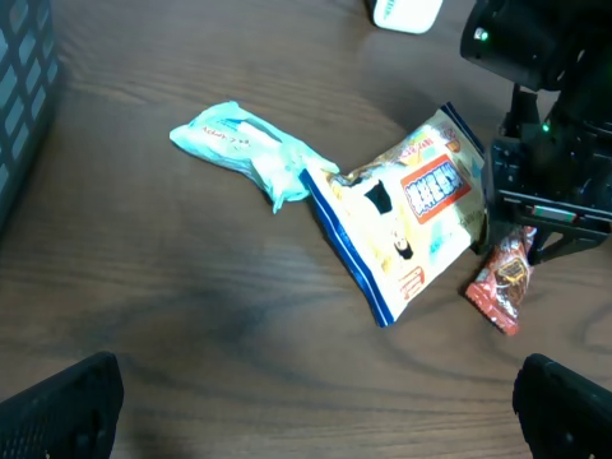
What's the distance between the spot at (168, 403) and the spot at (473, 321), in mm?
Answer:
247mm
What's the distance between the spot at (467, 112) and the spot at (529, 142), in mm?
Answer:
202mm
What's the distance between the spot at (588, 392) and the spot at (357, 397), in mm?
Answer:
237mm
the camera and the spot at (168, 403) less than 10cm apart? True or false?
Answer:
false
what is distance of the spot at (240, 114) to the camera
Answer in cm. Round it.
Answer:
36cm
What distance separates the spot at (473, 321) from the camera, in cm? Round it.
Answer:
35cm
